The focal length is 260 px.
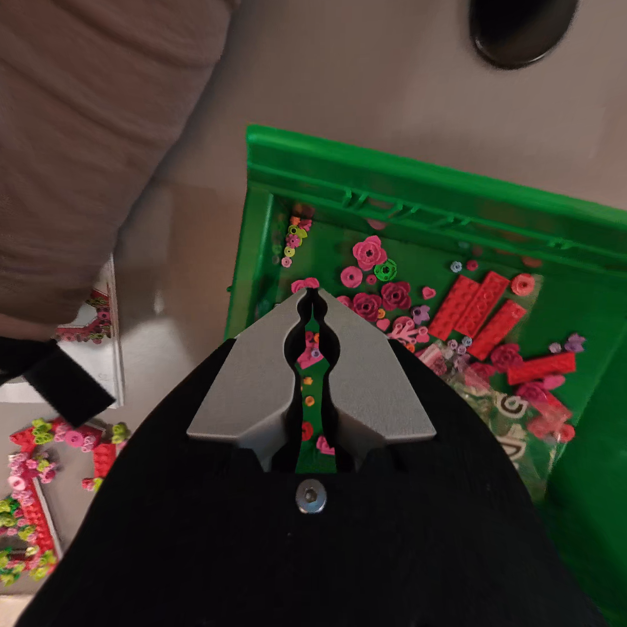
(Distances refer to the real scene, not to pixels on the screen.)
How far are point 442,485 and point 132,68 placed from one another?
20.5 centimetres

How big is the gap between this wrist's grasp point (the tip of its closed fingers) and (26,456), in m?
0.301

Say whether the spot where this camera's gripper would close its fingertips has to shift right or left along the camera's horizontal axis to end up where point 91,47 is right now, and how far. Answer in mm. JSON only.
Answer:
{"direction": "left", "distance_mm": 99}

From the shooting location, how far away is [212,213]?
191 millimetres

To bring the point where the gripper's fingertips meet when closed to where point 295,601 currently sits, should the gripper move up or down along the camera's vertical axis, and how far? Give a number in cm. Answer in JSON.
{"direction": "down", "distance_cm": 5.6}

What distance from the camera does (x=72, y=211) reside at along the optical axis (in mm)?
154

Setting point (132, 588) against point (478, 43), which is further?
point (478, 43)

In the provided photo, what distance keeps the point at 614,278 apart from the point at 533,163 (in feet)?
0.290

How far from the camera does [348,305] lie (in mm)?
197

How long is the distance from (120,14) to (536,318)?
0.294 meters

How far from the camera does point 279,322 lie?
105 mm

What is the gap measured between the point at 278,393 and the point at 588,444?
273mm

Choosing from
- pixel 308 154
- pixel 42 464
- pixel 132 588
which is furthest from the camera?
pixel 42 464

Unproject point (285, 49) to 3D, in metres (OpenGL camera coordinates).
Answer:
(-0.018, 0.168, -0.168)

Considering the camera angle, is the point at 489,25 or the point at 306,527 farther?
the point at 489,25

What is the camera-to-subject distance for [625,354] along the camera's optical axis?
19.7cm

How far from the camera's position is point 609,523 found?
0.185 metres

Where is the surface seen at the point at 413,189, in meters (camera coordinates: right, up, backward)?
(0.039, 0.047, -0.101)

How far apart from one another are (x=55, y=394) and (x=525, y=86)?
341 mm

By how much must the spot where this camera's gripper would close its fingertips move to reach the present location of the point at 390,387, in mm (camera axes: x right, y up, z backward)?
(23, -35, 76)

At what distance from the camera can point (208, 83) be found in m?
0.173

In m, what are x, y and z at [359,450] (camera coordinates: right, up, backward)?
(0.012, -0.037, -0.071)

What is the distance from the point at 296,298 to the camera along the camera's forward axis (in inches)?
4.72

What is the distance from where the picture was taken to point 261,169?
4.39 inches

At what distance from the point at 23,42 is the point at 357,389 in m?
0.203

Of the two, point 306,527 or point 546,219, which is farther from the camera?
point 546,219

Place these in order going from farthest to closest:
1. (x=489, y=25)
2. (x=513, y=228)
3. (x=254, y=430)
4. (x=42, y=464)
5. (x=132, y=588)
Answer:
(x=42, y=464) → (x=489, y=25) → (x=513, y=228) → (x=254, y=430) → (x=132, y=588)
